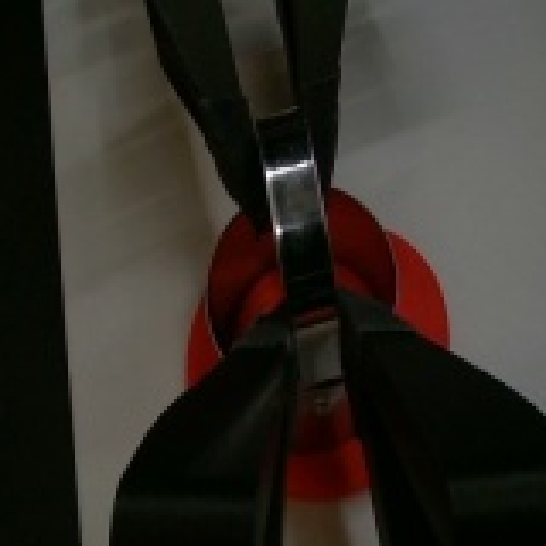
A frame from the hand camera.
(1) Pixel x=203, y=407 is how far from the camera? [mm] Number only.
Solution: 93
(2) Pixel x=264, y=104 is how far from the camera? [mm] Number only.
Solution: 220
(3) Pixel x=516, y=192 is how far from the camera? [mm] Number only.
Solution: 184
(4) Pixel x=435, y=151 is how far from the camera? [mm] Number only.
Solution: 196
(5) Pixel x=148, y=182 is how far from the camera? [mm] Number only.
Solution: 212
